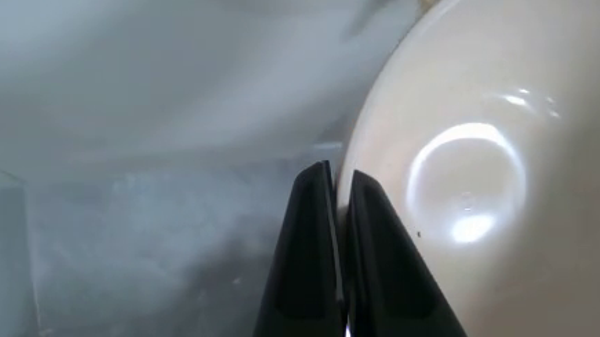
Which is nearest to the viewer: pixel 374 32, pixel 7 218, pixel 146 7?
pixel 146 7

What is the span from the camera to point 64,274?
0.737 m

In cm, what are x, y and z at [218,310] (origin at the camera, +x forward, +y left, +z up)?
(79.2, 14.6, -25.3)

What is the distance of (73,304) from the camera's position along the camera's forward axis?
2.409ft

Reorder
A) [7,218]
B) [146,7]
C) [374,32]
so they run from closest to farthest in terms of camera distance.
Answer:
[146,7] < [374,32] < [7,218]

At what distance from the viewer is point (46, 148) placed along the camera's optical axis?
50.1 centimetres

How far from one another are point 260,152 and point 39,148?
0.977 ft

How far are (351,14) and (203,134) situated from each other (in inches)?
11.03

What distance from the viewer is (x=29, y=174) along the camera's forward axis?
593 mm

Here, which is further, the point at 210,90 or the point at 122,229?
the point at 122,229

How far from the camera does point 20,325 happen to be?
639 millimetres

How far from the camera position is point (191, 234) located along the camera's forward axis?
2.619 ft

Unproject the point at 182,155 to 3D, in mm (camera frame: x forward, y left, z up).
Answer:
(630, 162, 17)

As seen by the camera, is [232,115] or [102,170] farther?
[102,170]

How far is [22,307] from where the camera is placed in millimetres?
659

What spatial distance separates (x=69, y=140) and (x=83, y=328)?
404 millimetres

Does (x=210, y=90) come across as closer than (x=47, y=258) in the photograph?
Yes

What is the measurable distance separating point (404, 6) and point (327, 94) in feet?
0.541

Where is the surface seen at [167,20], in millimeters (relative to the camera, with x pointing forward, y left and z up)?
(284, 81, 90)

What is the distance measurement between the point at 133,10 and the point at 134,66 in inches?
3.08

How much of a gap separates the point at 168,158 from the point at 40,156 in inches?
6.34

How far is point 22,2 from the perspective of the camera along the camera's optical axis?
0.804 ft

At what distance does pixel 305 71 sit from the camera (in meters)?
0.401
